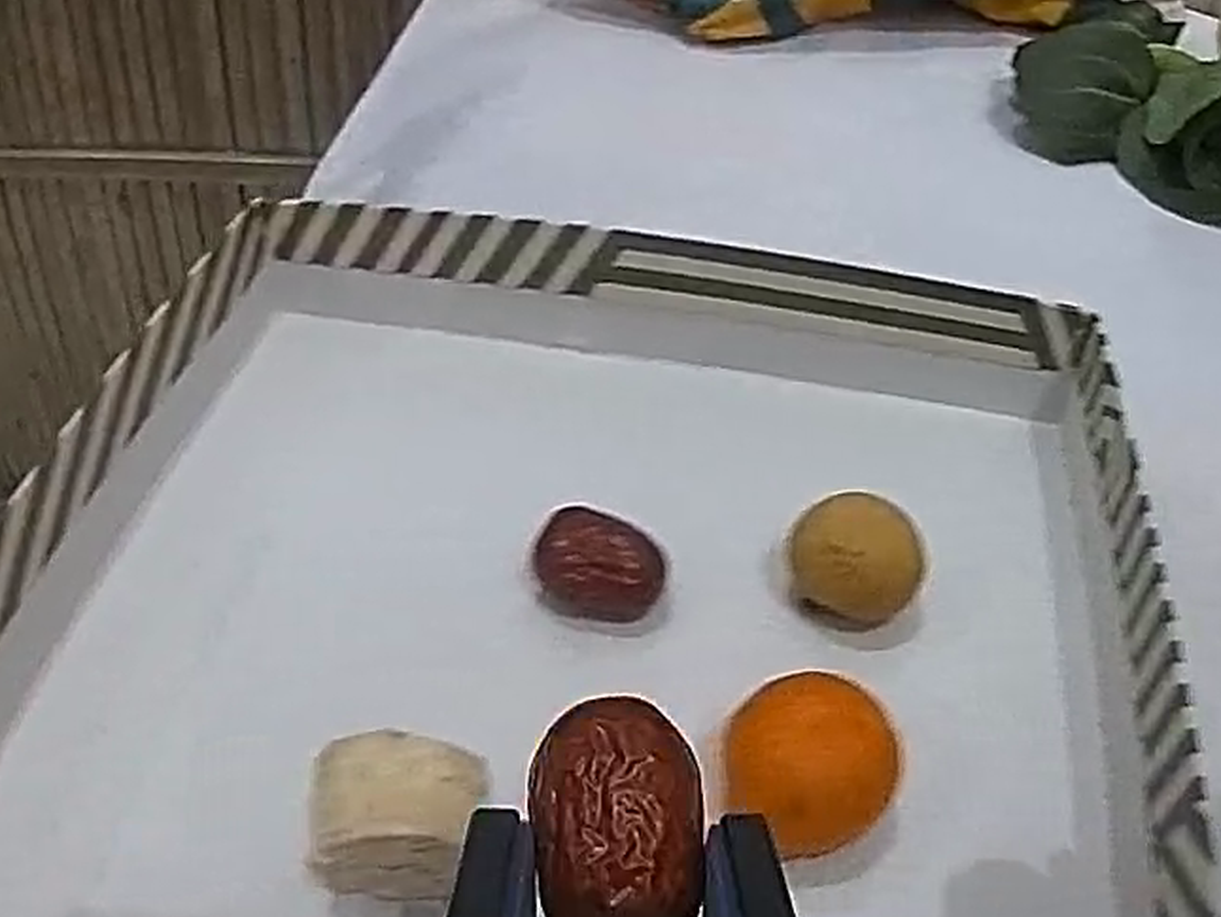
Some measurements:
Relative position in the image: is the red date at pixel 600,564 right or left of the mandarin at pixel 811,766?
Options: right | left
left

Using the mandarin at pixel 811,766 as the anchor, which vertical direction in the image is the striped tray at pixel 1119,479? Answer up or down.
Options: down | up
up

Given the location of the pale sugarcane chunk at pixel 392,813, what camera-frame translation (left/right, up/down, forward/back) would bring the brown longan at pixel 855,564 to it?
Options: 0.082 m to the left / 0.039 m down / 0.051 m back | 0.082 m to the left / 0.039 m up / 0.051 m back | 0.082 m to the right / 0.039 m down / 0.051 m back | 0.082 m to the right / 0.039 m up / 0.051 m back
0.082 m to the left / 0.039 m down / 0.051 m back

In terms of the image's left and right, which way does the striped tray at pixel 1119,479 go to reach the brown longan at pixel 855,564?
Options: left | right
left

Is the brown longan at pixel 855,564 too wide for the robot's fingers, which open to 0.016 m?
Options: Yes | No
Yes

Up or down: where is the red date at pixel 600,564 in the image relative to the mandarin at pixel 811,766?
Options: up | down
up

